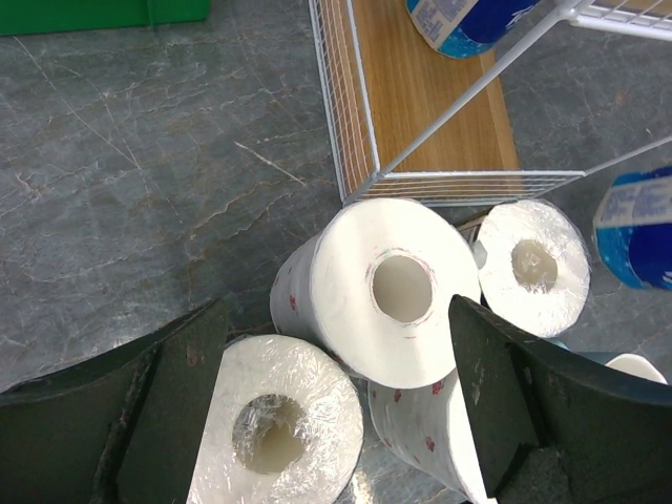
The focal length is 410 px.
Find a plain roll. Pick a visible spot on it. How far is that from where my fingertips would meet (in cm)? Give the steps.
Where the fingertips would meet: at (337, 304), depth ≈ 14.9 cm
Plain roll: at (399, 288), depth ≈ 23.7 cm
Forward = object depth - fingertip depth = 23.7 - 14.9 = 8.8 cm
Right of the fingertips ≈ 3.5 cm
Down from the fingertips ≈ 0.2 cm
Total distance = √(forward² + right² + down²) = √(8.8² + 3.5² + 0.2²) = 9.5 cm
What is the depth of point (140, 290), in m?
0.294
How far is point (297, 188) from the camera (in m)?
0.348
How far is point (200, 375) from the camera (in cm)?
12.2
